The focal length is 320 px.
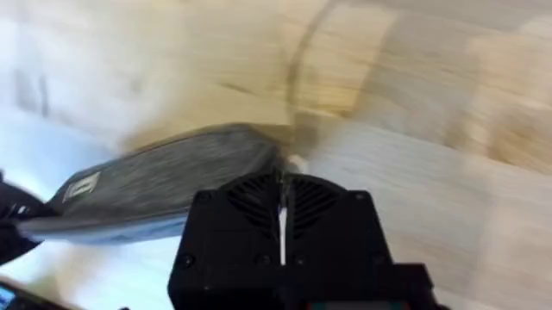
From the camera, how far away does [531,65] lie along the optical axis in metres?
0.231

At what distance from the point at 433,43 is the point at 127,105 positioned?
28.4 cm

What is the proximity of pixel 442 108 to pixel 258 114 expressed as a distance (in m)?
0.155

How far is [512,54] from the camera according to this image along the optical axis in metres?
0.231

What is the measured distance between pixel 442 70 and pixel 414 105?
0.033 metres

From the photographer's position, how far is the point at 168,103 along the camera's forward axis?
30.7cm

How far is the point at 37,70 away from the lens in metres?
0.329

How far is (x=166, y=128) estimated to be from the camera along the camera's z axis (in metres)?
0.318

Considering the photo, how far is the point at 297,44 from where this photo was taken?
26.2 cm

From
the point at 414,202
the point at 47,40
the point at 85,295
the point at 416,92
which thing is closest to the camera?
the point at 416,92

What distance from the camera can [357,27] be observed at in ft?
0.814

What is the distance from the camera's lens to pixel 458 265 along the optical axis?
0.298 m

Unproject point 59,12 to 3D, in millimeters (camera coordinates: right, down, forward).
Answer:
(-211, -132, 301)

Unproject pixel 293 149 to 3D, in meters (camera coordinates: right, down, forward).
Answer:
(0.013, -0.001, 0.295)

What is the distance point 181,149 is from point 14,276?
1.295 feet

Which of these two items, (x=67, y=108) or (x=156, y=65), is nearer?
(x=156, y=65)

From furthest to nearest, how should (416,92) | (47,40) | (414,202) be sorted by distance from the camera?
(47,40)
(414,202)
(416,92)

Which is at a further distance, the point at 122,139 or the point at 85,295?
the point at 85,295

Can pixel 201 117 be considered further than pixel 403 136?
Yes

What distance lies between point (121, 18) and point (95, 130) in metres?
0.123

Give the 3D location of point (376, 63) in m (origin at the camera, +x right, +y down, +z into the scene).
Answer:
(0.078, -0.070, 0.254)

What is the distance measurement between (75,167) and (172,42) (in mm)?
197

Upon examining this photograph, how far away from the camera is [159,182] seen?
0.260 meters
